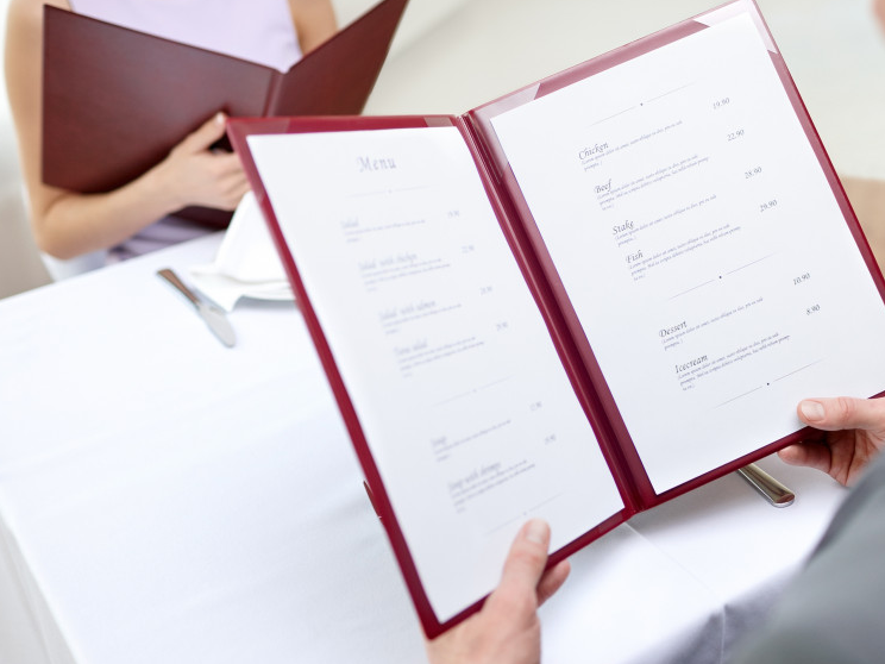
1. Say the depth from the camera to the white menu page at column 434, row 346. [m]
about 0.879m
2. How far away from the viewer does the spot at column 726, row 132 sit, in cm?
about 98.4cm
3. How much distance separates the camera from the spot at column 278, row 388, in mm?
about 1133mm
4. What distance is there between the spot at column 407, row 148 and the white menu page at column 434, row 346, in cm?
about 13.7cm
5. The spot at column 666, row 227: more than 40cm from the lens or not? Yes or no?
yes
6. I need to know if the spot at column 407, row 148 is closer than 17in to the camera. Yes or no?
no
